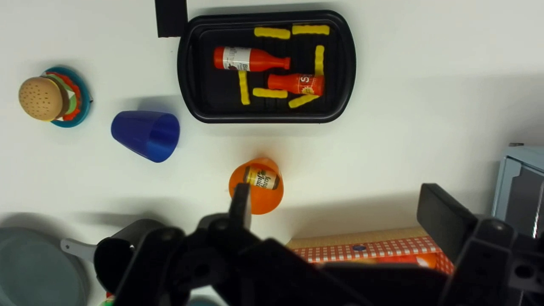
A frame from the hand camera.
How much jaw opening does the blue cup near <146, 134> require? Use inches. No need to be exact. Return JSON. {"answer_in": 3}
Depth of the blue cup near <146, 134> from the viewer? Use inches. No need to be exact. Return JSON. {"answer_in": 17}
